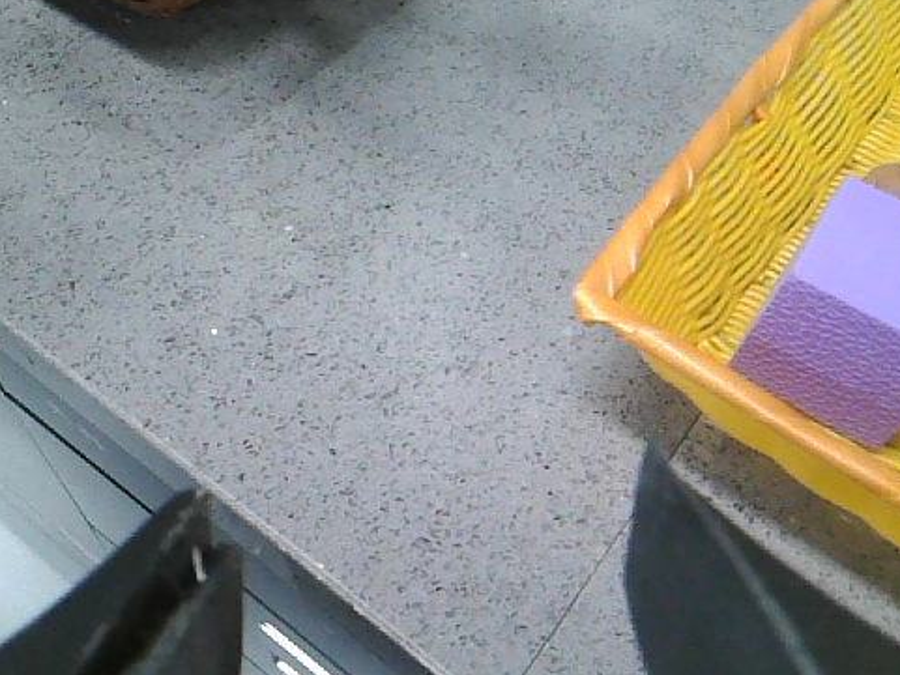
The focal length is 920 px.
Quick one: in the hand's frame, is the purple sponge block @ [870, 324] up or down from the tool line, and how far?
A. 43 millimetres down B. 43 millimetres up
A
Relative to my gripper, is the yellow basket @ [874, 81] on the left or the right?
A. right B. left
A
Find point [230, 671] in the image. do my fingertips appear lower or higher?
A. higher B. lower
A
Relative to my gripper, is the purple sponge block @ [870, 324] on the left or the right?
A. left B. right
B
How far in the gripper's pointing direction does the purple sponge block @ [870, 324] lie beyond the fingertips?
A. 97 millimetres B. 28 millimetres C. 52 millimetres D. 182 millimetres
D
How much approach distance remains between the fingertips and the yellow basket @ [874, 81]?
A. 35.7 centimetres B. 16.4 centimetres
A
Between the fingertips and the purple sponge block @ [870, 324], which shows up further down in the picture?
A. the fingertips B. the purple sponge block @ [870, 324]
A
